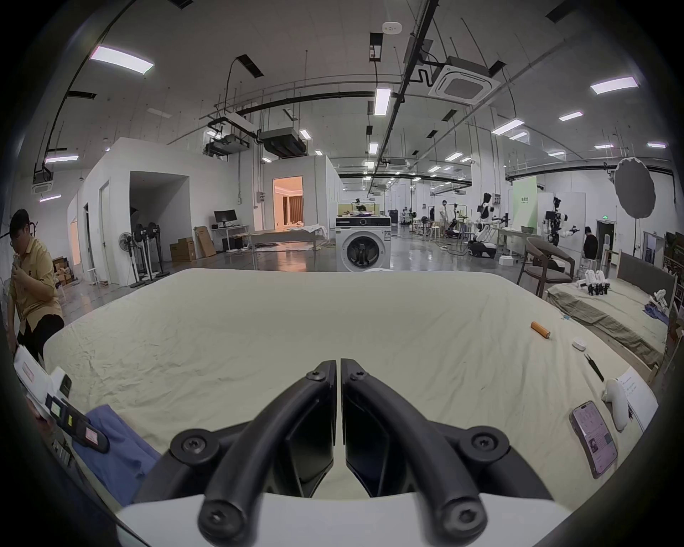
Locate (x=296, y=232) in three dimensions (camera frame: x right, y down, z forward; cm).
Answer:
(-46.1, -41.7, 195.7)

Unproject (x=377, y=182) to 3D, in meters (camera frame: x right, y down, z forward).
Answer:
(1.419, -3.669, 7.528)

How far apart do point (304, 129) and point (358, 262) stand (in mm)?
7889

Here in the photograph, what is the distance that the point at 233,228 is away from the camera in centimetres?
536.2

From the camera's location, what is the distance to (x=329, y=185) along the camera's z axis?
6714mm

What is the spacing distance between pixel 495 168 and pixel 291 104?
24.165ft

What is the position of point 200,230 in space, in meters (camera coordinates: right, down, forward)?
(-3.861, -1.186, 4.550)

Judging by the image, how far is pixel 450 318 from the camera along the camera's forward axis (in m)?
0.521

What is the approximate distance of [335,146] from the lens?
803.7 centimetres

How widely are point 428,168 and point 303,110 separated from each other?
18.380ft

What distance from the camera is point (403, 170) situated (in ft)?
24.906

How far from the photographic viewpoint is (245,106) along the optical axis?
4.740 metres

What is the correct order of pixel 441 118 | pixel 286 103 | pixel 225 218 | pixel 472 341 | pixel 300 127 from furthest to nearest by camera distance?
1. pixel 300 127
2. pixel 441 118
3. pixel 225 218
4. pixel 286 103
5. pixel 472 341

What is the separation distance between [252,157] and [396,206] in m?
5.675

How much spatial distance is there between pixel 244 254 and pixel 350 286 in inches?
202.82

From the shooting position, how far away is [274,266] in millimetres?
3582

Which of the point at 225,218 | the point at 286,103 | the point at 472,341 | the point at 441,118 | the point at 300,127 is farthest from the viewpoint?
the point at 300,127

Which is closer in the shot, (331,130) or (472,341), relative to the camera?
(472,341)

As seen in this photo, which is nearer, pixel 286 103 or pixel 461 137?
pixel 286 103

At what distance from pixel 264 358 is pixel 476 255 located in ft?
16.354

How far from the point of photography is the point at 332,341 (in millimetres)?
456

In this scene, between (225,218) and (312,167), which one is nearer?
(225,218)

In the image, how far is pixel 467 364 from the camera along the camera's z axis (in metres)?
0.335
